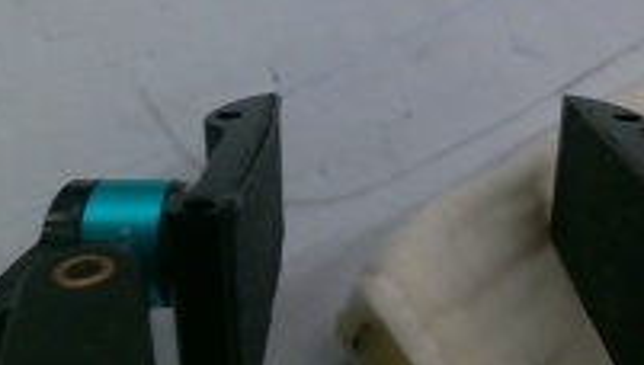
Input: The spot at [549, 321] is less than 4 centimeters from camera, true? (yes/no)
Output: No.
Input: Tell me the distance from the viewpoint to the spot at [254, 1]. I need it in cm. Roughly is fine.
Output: 14 centimeters.
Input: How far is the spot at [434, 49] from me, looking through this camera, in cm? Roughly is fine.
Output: 14 centimeters.
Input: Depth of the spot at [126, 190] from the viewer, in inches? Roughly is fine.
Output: 3 inches.
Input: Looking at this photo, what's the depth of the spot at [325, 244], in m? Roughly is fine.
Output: 0.12 meters.
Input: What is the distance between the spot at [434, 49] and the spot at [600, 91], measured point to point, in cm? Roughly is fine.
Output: 3 centimeters.
